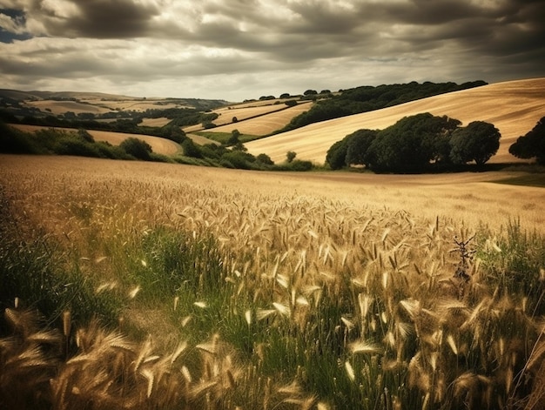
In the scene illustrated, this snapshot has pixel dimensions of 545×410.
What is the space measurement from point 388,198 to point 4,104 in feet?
175

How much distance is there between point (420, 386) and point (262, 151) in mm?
63057

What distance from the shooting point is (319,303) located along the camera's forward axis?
290cm

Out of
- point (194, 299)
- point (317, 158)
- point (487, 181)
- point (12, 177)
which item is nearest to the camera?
point (194, 299)

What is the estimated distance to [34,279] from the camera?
273 cm

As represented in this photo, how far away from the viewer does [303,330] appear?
248 centimetres

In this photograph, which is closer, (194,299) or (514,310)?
(514,310)

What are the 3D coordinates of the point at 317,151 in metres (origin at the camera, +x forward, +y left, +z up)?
(56.72, -7.43, 8.95)

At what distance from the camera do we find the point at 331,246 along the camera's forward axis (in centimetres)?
363

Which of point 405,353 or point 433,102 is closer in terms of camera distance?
point 405,353

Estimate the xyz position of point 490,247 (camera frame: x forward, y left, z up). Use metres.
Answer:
(4.52, -2.88, -0.56)

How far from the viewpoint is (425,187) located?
79.5 feet

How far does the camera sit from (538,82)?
60.7 metres

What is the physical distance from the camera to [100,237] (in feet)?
17.0

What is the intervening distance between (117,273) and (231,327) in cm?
209

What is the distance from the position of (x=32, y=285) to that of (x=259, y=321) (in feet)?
6.07

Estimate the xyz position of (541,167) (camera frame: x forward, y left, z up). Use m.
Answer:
(22.16, -17.45, 2.42)

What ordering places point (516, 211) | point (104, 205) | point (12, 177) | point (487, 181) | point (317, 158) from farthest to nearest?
point (317, 158) > point (487, 181) > point (516, 211) > point (12, 177) > point (104, 205)

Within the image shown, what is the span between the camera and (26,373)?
5.58ft

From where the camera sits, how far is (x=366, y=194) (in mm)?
19484

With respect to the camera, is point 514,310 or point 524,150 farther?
point 524,150

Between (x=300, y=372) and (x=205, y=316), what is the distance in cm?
116

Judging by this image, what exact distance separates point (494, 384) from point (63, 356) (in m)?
2.78
